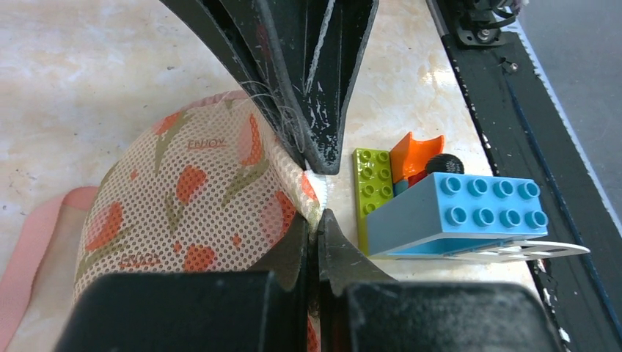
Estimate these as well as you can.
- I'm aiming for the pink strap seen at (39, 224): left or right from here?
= left
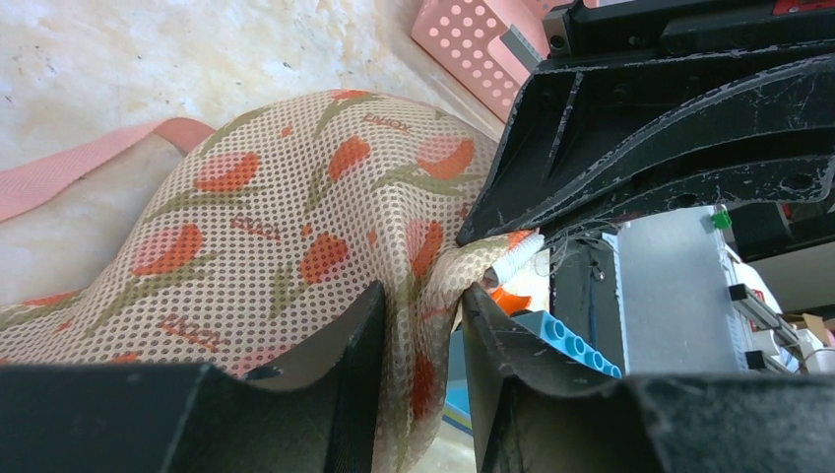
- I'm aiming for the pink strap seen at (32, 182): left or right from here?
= left
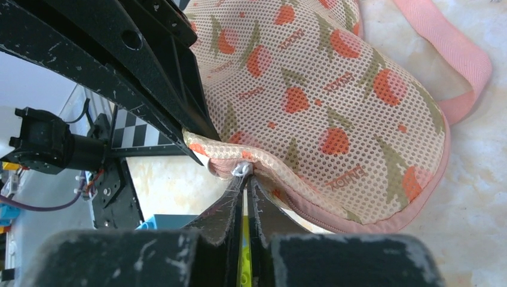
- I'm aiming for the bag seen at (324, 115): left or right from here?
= right
